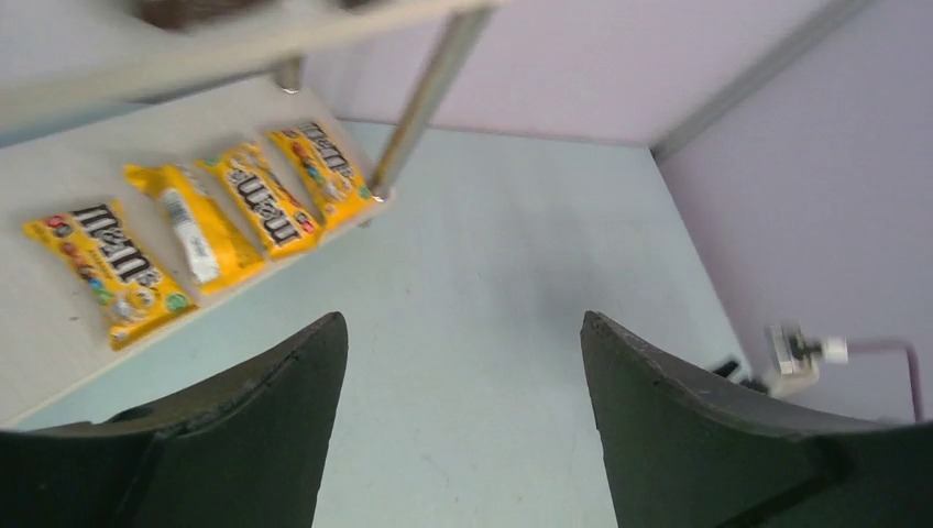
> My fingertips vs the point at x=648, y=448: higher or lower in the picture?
higher
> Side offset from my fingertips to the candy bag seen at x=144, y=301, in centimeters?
25.1 centimeters left
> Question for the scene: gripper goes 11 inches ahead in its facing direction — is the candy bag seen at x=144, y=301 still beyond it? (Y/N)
N
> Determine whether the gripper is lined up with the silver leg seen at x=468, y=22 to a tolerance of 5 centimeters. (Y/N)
Y
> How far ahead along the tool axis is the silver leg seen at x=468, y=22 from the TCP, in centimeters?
26.7 centimeters
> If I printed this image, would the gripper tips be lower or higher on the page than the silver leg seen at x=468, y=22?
lower
